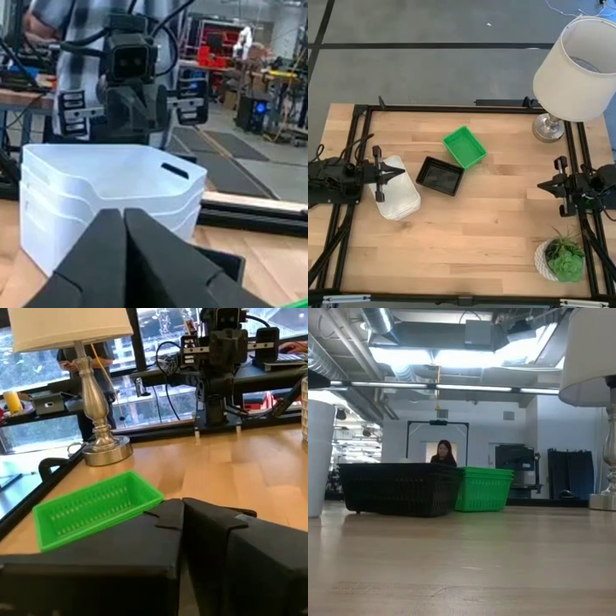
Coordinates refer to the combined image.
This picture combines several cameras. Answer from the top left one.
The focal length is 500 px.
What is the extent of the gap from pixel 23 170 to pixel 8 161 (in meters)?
0.20

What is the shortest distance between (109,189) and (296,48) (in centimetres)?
551.4

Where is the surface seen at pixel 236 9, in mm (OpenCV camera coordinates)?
(877, -1581, 5639)

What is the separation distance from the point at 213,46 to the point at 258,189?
7.792 feet

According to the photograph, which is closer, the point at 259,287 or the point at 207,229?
the point at 259,287

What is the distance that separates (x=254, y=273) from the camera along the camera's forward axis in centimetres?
65.9

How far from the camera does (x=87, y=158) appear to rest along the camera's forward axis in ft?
2.12

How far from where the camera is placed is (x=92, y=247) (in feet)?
0.28

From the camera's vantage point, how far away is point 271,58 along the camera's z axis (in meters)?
5.75

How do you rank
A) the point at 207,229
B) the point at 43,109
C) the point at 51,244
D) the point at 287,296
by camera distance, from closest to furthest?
1. the point at 51,244
2. the point at 287,296
3. the point at 207,229
4. the point at 43,109

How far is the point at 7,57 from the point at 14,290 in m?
1.96

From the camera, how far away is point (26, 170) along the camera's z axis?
1.889 feet

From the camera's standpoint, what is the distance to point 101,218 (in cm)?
10.0

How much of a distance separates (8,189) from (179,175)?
11.32 inches

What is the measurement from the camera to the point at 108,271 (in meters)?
0.07

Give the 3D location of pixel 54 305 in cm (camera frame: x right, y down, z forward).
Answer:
(-1.3, 2.0, 6.3)

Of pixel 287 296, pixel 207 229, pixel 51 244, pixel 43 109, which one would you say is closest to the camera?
pixel 51 244

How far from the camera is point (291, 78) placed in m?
5.68

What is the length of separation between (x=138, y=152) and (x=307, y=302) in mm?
312

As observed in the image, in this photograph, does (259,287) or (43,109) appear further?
(43,109)

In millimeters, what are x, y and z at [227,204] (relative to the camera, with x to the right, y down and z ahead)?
(122, 88, 890)

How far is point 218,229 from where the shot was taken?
31.73 inches
